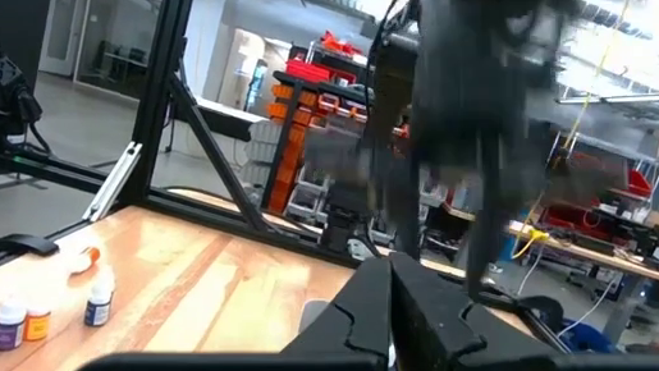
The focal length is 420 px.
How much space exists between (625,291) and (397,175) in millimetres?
3186

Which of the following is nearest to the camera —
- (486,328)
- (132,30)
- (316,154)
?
(486,328)

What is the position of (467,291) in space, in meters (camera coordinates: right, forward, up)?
(0.080, 0.234, -0.061)

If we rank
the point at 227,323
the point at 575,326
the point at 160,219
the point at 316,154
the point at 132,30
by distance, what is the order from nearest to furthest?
the point at 316,154 → the point at 227,323 → the point at 160,219 → the point at 575,326 → the point at 132,30

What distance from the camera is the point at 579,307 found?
10.268ft

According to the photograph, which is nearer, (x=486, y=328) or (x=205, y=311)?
(x=486, y=328)

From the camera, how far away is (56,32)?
178.13 inches

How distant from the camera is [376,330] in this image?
0.208ft

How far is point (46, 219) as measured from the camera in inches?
92.51

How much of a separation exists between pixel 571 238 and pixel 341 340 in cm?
285.7

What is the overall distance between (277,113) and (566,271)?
3.095m

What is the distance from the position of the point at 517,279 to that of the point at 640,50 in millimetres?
2868

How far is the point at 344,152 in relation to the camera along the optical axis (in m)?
0.245

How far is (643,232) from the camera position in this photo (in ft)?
10.364

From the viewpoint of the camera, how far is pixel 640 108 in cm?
444.4

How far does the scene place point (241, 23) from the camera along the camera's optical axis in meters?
4.715

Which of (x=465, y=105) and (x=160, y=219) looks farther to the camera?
(x=160, y=219)

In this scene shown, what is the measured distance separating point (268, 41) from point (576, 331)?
13.243ft

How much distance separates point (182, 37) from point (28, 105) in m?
0.289

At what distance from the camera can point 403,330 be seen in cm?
8.3

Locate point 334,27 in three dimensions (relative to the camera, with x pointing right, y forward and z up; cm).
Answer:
(6.4, 471.1, 178.1)

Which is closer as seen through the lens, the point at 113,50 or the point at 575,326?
the point at 575,326

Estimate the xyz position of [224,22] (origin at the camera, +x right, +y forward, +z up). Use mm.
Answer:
(-1167, 4715, 1823)
